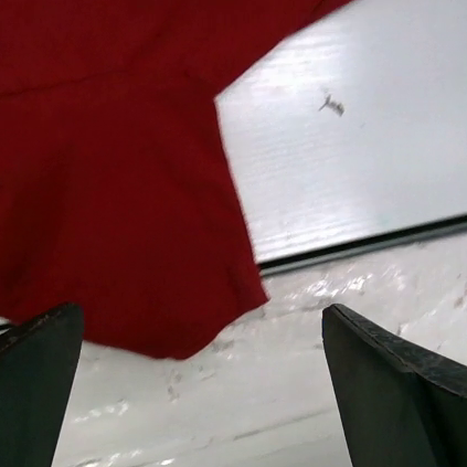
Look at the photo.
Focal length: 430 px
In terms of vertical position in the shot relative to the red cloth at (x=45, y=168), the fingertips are further down.
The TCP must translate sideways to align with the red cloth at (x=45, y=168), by 7 centimeters to the left.
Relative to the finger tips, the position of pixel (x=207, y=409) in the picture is lower.
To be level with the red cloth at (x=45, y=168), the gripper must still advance 7 centimeters.
